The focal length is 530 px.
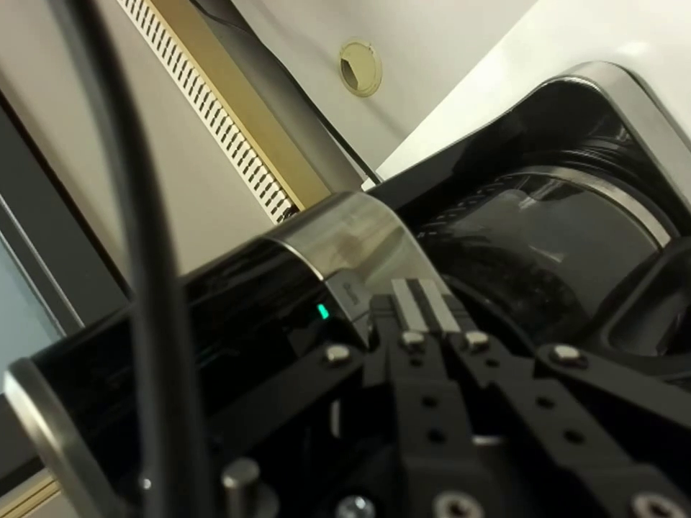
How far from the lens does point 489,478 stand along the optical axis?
0.254 ft

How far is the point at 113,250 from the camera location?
583 millimetres

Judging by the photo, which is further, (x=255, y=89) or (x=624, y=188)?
(x=255, y=89)

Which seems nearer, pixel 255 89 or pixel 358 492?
pixel 358 492

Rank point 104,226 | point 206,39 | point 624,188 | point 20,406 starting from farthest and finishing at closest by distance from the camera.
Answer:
1. point 206,39
2. point 104,226
3. point 624,188
4. point 20,406

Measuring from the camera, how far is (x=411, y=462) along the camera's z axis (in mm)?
82

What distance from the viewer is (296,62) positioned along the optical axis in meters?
0.736

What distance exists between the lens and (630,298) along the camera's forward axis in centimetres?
24.4

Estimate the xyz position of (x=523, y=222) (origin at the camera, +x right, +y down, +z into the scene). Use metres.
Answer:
(0.095, -0.019, 0.288)

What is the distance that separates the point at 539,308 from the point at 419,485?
191 millimetres

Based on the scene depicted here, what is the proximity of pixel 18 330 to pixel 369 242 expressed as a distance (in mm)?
610

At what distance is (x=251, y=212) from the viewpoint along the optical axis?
0.706 meters

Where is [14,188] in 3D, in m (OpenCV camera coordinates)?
(-0.361, -0.077, 0.557)

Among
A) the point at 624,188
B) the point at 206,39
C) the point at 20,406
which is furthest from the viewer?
the point at 206,39

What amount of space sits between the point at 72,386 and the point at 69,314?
47.7 centimetres

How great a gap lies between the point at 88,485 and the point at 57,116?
0.586 meters

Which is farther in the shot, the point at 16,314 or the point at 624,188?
the point at 16,314

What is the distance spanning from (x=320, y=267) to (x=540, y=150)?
22.2 centimetres

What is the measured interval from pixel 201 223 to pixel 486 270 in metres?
0.511

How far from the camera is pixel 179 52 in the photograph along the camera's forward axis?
685mm

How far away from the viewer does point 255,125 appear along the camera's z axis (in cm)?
67.8

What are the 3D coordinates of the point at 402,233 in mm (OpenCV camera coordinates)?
(20, -9, 194)

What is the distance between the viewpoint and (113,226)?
1.923ft
